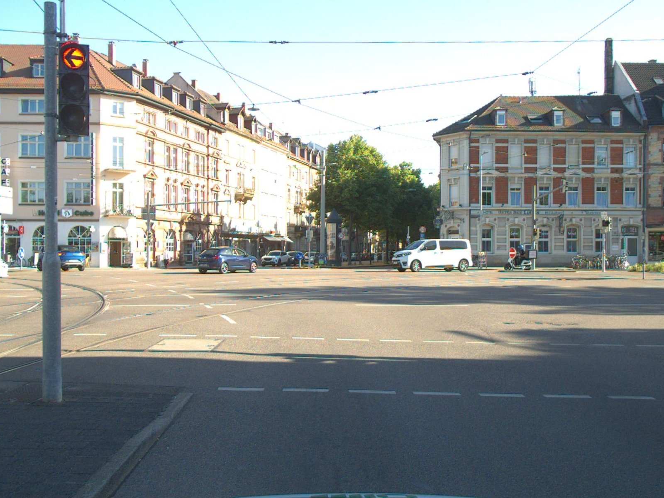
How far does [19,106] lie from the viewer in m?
56.9

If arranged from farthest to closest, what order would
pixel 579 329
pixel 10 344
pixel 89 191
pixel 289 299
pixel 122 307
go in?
pixel 89 191, pixel 289 299, pixel 122 307, pixel 579 329, pixel 10 344

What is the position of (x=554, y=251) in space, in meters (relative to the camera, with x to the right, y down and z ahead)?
(19.26, 0.21, 58.08)

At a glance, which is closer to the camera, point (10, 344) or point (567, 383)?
point (567, 383)

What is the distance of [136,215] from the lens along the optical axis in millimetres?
58677

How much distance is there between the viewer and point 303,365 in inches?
328

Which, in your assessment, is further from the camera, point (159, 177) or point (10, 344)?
point (159, 177)

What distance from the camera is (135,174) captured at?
58.7 meters

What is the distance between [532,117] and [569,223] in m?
9.52

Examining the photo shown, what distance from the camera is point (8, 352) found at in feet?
29.7

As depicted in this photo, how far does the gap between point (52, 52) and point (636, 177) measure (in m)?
59.8

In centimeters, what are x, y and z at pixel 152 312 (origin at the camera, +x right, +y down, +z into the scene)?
(-390, 131, 1456)

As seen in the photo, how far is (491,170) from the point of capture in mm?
57593

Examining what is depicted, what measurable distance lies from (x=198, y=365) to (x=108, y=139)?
53.0m

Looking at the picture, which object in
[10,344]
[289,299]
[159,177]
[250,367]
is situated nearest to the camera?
[250,367]

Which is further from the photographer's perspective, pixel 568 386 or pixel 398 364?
pixel 398 364

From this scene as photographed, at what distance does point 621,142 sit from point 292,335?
2162 inches

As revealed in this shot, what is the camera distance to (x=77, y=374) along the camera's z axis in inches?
297

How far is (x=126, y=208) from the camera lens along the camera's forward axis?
58.2 meters

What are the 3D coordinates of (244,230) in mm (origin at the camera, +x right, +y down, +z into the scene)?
(-10508, -2034, 79920)

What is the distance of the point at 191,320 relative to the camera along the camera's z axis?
12.8 metres

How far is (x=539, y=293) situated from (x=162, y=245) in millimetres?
47897

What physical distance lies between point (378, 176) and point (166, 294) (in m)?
50.9
